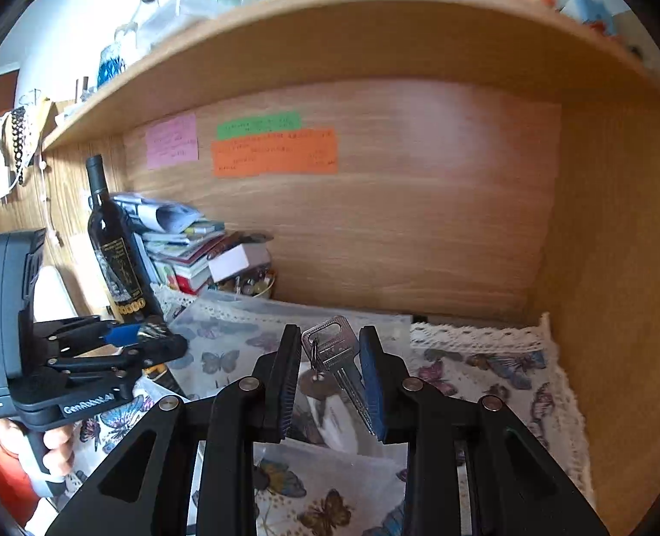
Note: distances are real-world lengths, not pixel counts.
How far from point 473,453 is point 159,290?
43.9 cm

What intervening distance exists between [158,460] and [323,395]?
20.8 centimetres

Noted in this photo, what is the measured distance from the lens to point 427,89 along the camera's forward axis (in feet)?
0.84

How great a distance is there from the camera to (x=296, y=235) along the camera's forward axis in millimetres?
401

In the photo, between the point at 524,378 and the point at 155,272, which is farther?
the point at 155,272

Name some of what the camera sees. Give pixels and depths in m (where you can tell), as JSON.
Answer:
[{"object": "silver key", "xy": [335, 350]}, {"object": "clear plastic container", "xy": [231, 329]}, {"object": "round tag", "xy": [315, 383]}, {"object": "butterfly-print cloth", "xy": [485, 372], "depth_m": 0.264}]

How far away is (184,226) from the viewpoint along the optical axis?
0.38 metres

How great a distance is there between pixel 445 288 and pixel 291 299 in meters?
0.26

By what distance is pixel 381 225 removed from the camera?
359mm

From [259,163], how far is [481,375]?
413mm

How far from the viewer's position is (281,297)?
0.46 meters

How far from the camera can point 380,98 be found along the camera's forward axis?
0.28 meters

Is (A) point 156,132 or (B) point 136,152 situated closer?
(A) point 156,132

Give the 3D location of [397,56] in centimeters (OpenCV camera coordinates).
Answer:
(6.1, -19.0, 17.8)

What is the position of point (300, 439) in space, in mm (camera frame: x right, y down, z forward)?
(-28, 161, 211)

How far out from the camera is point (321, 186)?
0.36m

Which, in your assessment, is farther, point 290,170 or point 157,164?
point 157,164

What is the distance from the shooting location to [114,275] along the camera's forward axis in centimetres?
28.7
